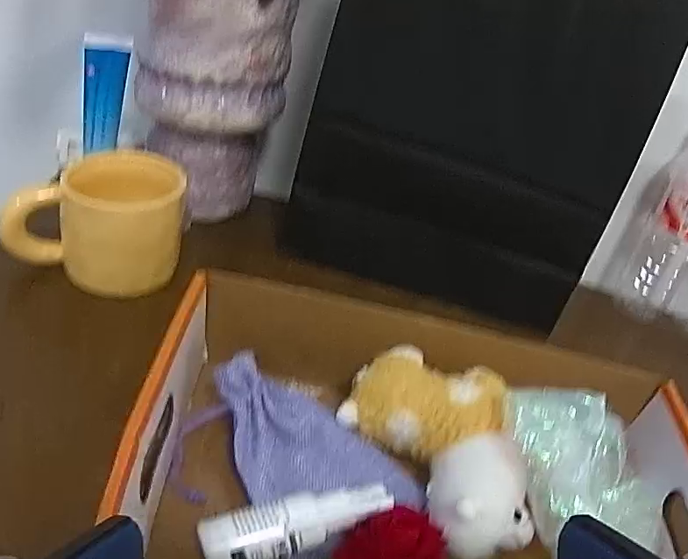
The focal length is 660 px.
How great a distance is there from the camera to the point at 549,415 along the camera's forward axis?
34.6 cm

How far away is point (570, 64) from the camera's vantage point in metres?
0.448

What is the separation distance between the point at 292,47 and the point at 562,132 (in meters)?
0.266

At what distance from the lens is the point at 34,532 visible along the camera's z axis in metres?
0.296

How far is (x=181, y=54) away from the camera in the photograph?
1.597 feet

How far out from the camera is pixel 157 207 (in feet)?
1.468

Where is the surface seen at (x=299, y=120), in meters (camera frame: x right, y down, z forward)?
(-0.044, -0.157, 0.632)

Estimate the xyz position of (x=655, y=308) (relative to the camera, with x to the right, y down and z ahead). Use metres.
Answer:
(0.331, 0.024, 0.644)

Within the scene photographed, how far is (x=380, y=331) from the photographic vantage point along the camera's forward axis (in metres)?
0.411

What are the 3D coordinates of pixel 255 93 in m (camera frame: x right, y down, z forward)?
(-0.072, -0.155, 0.524)

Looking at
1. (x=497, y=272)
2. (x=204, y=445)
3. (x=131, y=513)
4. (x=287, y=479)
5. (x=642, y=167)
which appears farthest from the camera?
(x=642, y=167)

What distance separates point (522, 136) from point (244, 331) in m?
0.256

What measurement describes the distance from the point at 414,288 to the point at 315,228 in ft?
0.328

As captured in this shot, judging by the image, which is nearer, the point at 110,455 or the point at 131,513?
the point at 131,513

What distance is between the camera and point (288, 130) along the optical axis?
0.638 metres

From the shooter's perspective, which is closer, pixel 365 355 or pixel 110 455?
pixel 110 455

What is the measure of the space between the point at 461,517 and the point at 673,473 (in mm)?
164

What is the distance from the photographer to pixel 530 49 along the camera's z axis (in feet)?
1.476

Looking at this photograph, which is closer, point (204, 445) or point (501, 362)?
point (204, 445)

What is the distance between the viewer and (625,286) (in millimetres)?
647

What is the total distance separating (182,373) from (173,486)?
64 mm

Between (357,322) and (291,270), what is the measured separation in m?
0.160

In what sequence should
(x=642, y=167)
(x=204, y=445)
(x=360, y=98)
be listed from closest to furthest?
1. (x=204, y=445)
2. (x=360, y=98)
3. (x=642, y=167)
